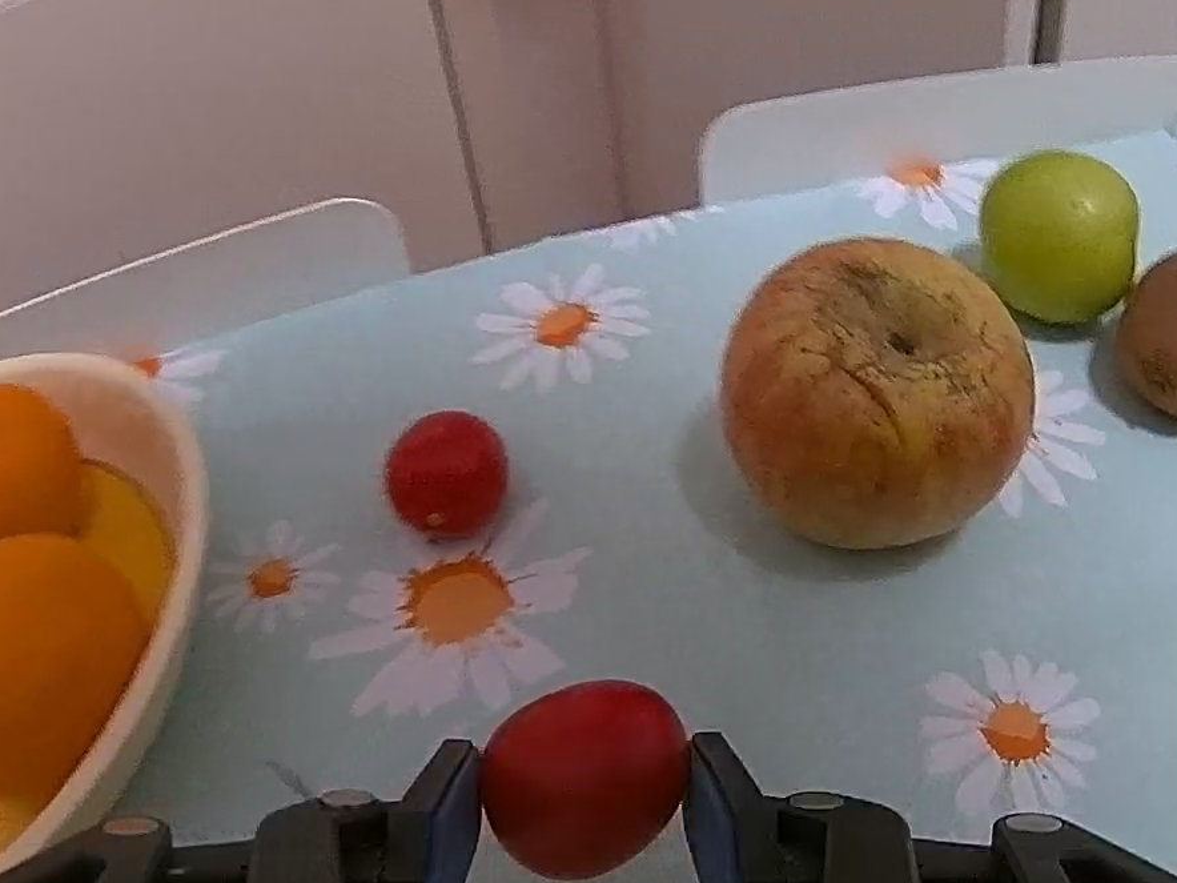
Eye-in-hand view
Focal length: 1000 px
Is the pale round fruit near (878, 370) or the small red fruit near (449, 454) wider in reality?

The pale round fruit

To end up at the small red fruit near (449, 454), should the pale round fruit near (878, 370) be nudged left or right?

Left

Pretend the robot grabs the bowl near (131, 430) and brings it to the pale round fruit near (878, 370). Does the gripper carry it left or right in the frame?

Right

